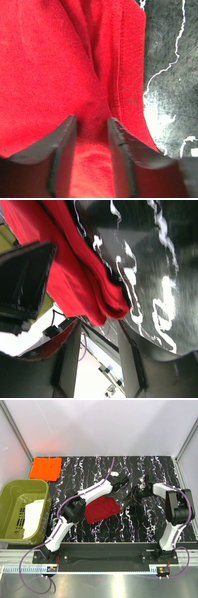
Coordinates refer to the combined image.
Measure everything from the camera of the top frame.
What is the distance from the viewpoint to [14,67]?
15.1cm

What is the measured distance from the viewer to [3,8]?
138mm

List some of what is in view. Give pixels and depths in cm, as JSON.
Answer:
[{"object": "crimson t-shirt", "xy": [7, 65], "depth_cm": 15.2}]

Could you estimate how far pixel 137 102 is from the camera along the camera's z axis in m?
0.17

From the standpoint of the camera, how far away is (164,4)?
0.474 ft

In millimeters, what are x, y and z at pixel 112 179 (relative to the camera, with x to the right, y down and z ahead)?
(12, 69, 170)

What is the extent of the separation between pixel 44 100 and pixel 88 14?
7.3 cm

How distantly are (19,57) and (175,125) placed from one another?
0.14 m

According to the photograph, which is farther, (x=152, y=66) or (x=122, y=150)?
(x=152, y=66)

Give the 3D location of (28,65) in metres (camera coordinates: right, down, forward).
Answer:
(-0.054, -0.025, 0.149)

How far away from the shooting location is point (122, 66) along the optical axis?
6.17 inches

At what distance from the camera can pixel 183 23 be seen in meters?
0.15

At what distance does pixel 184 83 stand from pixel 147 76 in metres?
0.03

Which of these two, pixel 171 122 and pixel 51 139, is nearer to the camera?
pixel 51 139

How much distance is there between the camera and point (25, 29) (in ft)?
0.45

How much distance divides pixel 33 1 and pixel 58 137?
0.09 metres

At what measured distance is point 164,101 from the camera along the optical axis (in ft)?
0.55

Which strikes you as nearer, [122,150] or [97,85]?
[122,150]
